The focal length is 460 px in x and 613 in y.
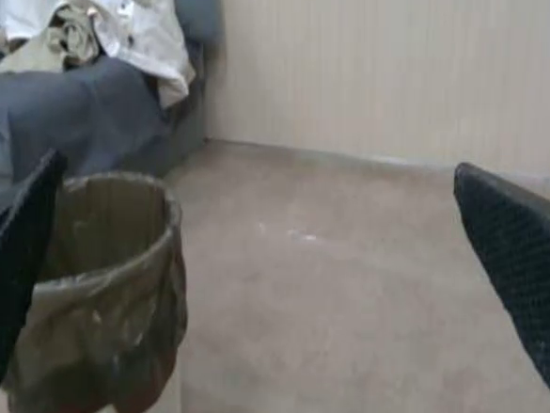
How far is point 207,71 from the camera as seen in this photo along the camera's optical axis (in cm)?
144.9

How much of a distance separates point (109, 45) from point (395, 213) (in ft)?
2.495

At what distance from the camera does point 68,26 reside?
1.124 meters

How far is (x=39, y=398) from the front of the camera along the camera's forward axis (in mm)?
457

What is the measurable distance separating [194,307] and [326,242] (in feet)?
1.020

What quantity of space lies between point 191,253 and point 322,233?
0.288 metres

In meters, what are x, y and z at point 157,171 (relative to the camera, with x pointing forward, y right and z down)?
(1.285, -0.338, -0.073)

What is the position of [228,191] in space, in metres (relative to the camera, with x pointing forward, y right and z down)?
(1.207, -0.125, -0.029)

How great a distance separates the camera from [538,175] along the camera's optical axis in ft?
3.875

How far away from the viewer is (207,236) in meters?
1.026

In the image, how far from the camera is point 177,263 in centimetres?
51.4

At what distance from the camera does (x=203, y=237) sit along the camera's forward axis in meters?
1.027

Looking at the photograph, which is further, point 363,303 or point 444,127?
point 444,127

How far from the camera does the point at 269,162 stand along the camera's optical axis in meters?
1.345

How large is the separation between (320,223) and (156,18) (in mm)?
578

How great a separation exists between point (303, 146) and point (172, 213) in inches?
35.50

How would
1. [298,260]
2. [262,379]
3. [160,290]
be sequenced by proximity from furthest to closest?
[298,260] > [262,379] > [160,290]

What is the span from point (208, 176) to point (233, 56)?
0.308 m

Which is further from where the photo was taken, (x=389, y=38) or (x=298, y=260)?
(x=389, y=38)

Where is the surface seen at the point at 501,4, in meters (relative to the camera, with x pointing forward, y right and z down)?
(1.113, 0.522, -0.353)

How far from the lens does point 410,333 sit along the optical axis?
2.495 feet

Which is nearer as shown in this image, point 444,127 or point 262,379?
point 262,379

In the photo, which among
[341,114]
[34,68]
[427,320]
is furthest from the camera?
[341,114]
